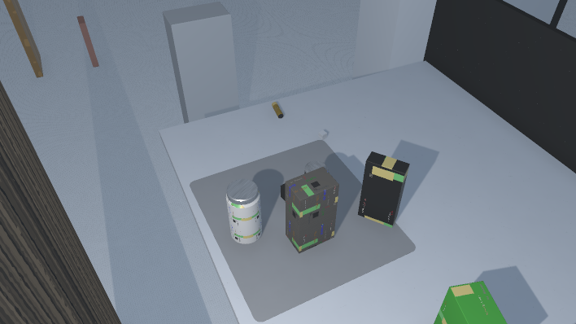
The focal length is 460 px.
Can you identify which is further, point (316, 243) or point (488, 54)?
point (488, 54)

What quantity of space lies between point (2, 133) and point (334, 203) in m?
0.695

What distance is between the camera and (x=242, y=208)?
948 millimetres

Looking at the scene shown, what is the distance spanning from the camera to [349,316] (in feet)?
2.956

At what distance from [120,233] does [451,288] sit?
1.826 metres

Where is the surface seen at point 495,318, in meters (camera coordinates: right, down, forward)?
(0.333, 0.251, 0.718)

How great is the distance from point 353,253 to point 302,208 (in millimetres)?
188

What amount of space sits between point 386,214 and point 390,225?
3.3 centimetres

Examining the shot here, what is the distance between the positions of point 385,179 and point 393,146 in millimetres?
324

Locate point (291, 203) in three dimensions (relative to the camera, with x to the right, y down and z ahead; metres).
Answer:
(0.008, 0.085, 0.944)

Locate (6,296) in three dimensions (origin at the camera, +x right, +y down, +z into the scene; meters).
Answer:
(-0.407, 0.195, 0.675)

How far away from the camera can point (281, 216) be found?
109.5cm

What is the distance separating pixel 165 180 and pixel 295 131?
135.8 centimetres

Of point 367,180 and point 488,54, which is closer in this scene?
point 367,180

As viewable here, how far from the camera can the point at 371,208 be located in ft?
3.476

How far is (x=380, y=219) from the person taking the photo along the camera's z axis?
1066 millimetres

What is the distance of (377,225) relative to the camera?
1071 mm

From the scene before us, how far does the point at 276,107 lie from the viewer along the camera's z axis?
1.396m

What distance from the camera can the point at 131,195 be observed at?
2410 mm

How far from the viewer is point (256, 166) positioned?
1225 millimetres
